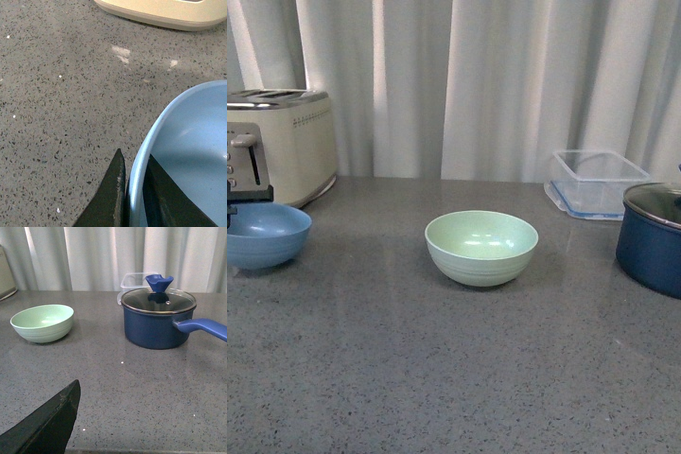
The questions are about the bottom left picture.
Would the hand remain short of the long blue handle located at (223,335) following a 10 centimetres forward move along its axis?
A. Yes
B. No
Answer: A.
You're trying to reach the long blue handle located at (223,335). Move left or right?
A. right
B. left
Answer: A.
